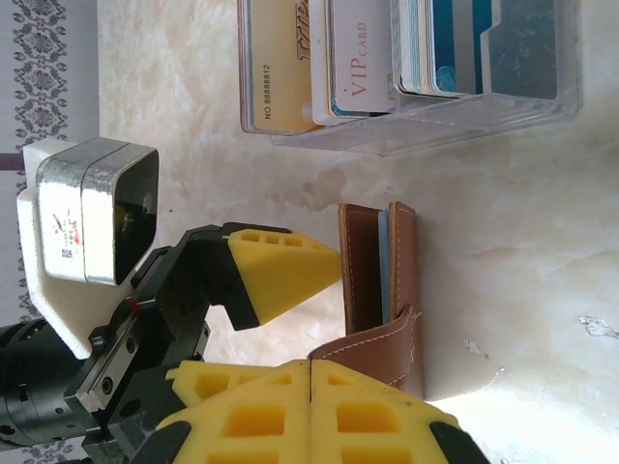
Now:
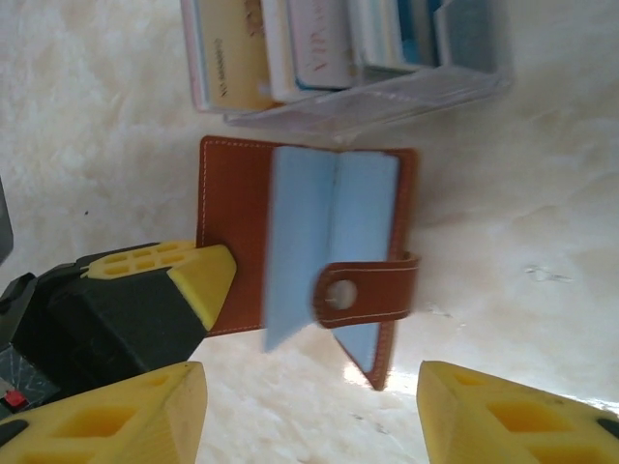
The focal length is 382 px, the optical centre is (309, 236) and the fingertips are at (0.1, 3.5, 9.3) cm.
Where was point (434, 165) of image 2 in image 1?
[484, 192]
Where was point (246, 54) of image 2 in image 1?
[293, 77]
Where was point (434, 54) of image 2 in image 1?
[477, 80]
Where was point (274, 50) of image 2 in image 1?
[316, 75]
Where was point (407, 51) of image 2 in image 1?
[442, 79]
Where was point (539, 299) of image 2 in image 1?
[593, 355]
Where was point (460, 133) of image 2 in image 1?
[515, 161]
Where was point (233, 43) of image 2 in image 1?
[281, 68]
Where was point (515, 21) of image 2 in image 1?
[588, 38]
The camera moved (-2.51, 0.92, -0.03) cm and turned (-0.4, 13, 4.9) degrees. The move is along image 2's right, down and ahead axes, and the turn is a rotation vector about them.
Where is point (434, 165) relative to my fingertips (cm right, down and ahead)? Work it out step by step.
In image 1: (484, 192)
Lens distortion: small
Corrected for the turn = (484, 192) rotated by (0.4, -13, -4.9) degrees = (384, 182)
Shift in x = 384 - 434 = -50 px
Pixels from centre = 384 - 309 = 75 px
Depth = (focal length × move right - pixels from centre × move ahead) / shift = (382 × (-2.51) - 75 × (-0.03)) / (-50) = (-958.82 - (-2.25)) / (-50) = -956.57 / (-50) = 19.1 cm
Right of the camera = (x - centre x) × depth / focal length = (434 - 309) × 19.1 / 382 = 6.2 cm
Down from the camera = (y - centre y) × depth / focal length = (165 - 236) × 19.1 / 382 = -3.6 cm
Offset = (right, down, depth) - fingertips = (6.2, -3.6, 19.1) - (0.1, 3.5, 9.3) = (6.1, -7.1, 9.8) cm
Between the fingers? no
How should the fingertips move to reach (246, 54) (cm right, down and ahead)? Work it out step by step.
In image 1: (293, 77)
Lens distortion: small
Corrected for the turn = (293, 77) rotated by (0.4, -13, -4.9) degrees = (189, 73)
Shift in x = 189 - 246 = -57 px
Pixels from centre = 189 - 309 = -120 px
Depth = (focal length × move right - pixels from centre × move ahead) / shift = (382 × (-2.51) - (-120) × (-0.03)) / (-57) = (-958.82 - 3.6) / (-57) = -962.42 / (-57) = 16.9 cm
Right of the camera = (x - centre x) × depth / focal length = (246 - 309) × 16.9 / 382 = -2.8 cm
Down from the camera = (y - centre y) × depth / focal length = (54 - 236) × 16.9 / 382 = -8.1 cm
Offset = (right, down, depth) - fingertips = (-2.8, -8.1, 16.9) - (0.1, 3.5, 9.3) = (-2.9, -11.6, 7.6) cm
Between the fingers? no
